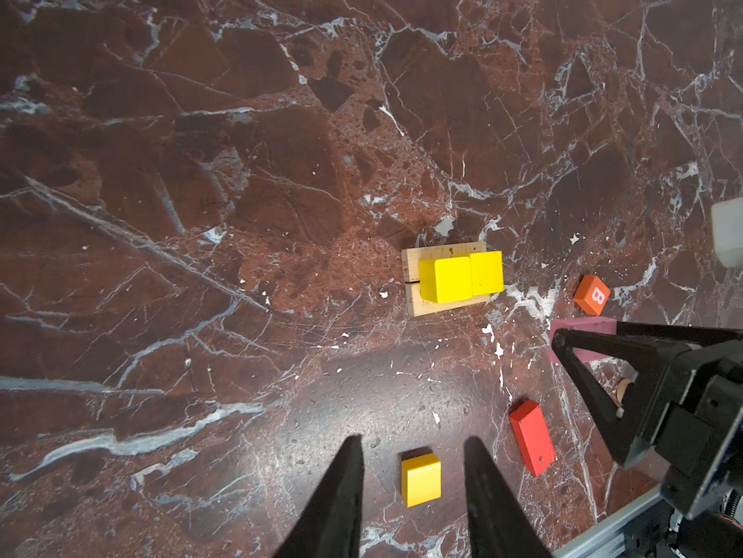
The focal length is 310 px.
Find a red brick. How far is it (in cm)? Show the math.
Position in the image: (532, 437)
Endpoints: (521, 403), (544, 470)
Apparent size = sqrt((544 - 521)**2 + (470 - 403)**2) = 71 px
Physical size ~ 6.6 cm
Depth = focal length * physical size / apparent size = 310 * 6.6 / 71 = 28.8 cm
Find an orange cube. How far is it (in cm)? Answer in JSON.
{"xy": [592, 295], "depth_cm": 33.0}
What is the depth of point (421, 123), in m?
0.265
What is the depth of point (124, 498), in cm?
19.4
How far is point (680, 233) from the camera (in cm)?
41.3
